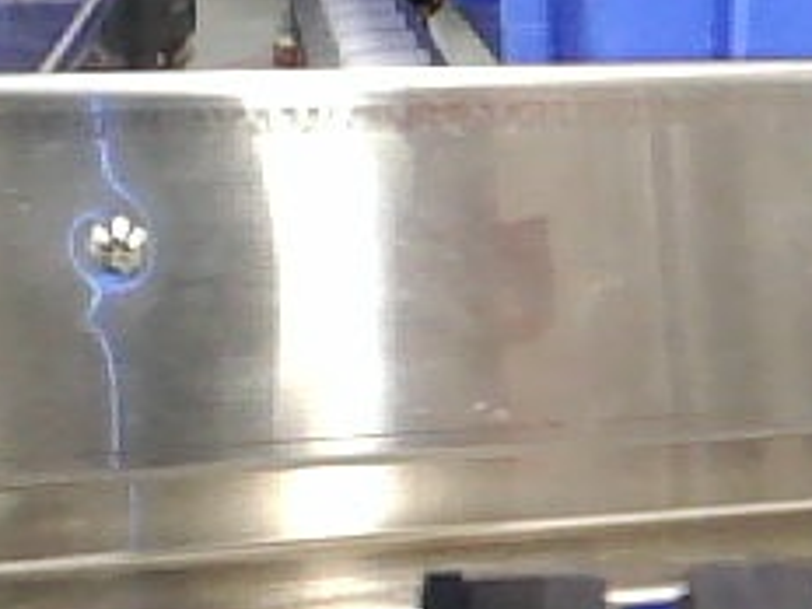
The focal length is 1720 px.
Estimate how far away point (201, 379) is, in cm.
27.5
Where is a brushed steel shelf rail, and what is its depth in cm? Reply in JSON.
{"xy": [138, 358], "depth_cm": 27.2}
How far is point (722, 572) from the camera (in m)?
0.106
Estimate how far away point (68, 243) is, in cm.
26.8
